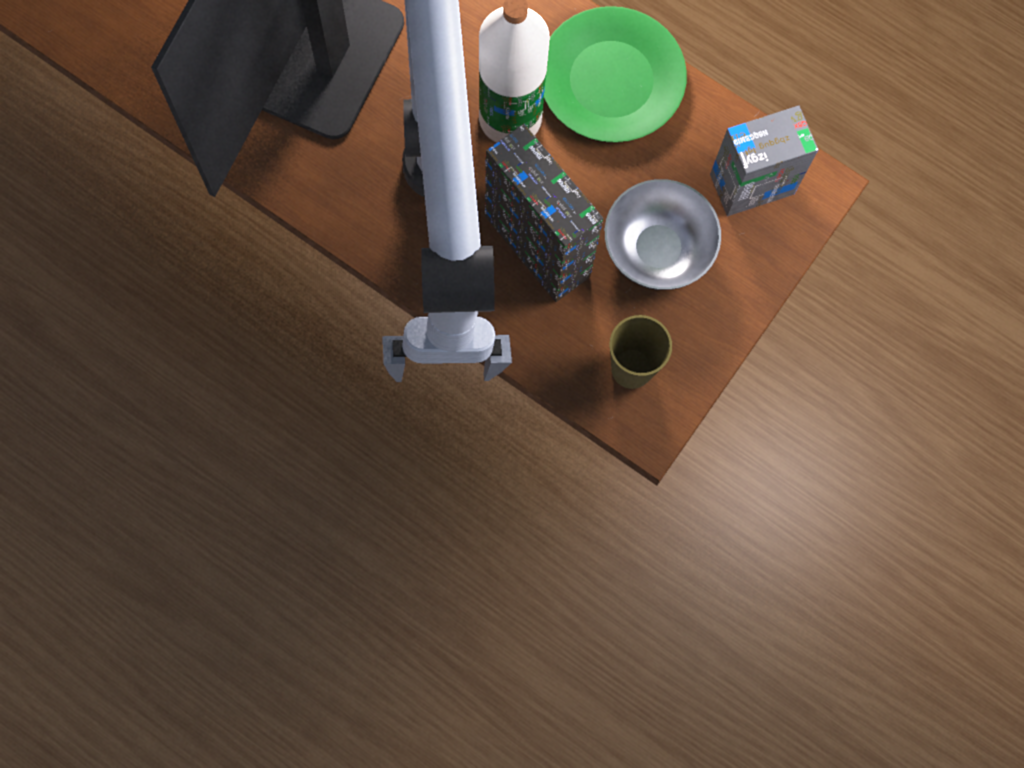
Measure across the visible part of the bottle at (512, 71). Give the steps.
True size ≈ 8.4 cm
Edges: (479, 71), (545, 71)
Apparent size = 545 - 479 = 66 px
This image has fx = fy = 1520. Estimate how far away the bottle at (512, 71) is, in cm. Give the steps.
Distance = focal length × true size / apparent size = 1520 × 8.4 / 66 = 193.5 cm
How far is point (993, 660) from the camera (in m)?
2.70
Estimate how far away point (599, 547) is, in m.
2.74
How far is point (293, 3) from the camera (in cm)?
191.2
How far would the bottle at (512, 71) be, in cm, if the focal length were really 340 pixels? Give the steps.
Distance = focal length × true size / apparent size = 340 × 8.4 / 66 = 43.3 cm
